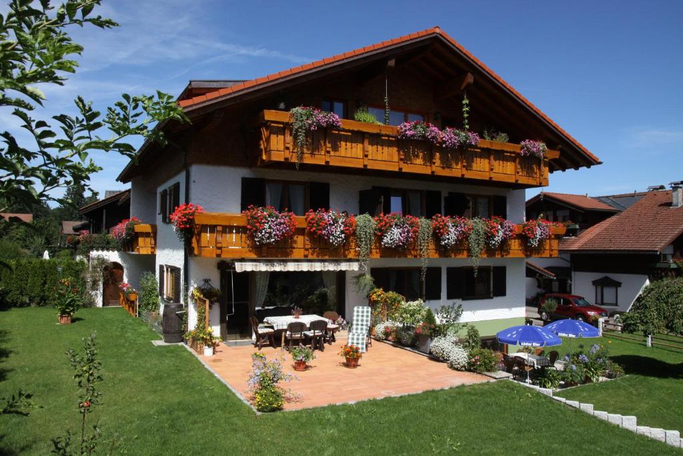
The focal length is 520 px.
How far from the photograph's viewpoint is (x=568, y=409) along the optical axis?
11352mm

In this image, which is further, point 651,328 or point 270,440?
point 651,328

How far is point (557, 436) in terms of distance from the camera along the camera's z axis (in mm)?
9734

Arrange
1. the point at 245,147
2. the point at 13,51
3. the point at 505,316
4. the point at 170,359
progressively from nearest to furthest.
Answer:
the point at 13,51 < the point at 170,359 < the point at 245,147 < the point at 505,316

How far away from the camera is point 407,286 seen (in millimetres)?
18891

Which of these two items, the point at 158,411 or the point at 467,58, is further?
the point at 467,58

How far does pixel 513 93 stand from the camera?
19438 mm

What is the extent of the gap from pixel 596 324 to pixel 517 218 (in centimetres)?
1131

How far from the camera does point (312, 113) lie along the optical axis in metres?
15.0

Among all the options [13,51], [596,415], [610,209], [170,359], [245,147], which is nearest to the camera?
[13,51]

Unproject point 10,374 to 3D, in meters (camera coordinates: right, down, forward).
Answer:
(-7.48, 3.30, 11.68)

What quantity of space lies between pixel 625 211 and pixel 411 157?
28.2m

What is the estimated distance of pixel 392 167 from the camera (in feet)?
54.4

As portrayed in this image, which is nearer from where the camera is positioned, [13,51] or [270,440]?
[13,51]

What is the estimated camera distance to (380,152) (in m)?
16.4

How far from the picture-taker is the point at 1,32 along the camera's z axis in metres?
2.30

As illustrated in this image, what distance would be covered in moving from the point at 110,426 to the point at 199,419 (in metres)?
1.46

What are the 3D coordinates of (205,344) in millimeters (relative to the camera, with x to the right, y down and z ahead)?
(-3735, 3196, 14164)

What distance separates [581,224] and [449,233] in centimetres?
2572

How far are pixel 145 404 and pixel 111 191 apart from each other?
122ft

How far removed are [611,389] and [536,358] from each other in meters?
2.24

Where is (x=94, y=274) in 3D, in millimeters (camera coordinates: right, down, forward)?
(-11973, 2262, 25062)

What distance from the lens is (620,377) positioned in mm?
15664
